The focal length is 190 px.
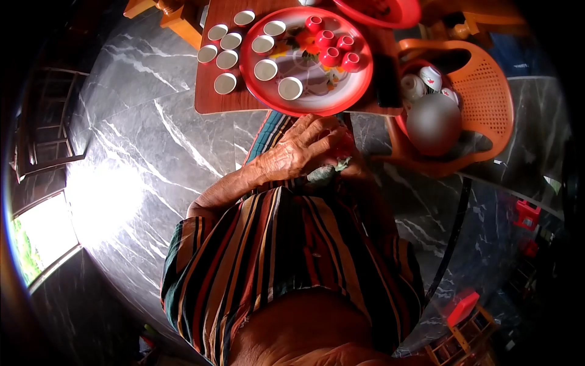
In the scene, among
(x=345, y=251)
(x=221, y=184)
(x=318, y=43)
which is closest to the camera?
(x=345, y=251)

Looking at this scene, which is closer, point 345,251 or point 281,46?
point 345,251

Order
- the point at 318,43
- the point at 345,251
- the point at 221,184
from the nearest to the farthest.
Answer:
the point at 345,251 → the point at 221,184 → the point at 318,43

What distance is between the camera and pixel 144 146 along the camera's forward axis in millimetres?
938

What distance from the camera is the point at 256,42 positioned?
1.264 ft

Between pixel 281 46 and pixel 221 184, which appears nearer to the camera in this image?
pixel 221 184

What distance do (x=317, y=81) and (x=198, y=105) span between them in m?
0.325

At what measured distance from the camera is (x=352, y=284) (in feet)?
0.609

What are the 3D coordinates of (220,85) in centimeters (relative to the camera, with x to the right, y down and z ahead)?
(-18.5, -25.1, 41.0)

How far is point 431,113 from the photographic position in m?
0.507

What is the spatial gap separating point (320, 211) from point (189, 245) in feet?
0.695

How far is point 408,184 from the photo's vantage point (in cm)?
101.5

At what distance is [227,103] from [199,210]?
28.1cm

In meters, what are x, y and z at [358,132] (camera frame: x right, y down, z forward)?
(0.184, -0.141, 0.483)

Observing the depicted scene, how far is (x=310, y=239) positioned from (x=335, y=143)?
0.139m

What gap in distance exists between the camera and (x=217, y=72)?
41.5 cm

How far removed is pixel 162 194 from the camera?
3.322 feet

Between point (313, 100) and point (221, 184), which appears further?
point (313, 100)

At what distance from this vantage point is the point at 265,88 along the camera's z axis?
41.8cm

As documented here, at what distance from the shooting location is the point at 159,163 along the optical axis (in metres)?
0.969

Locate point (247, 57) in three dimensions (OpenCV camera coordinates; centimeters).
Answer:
(-11.5, -32.3, 39.2)

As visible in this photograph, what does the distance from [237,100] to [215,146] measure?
57.0 centimetres

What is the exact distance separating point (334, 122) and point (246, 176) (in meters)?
0.172
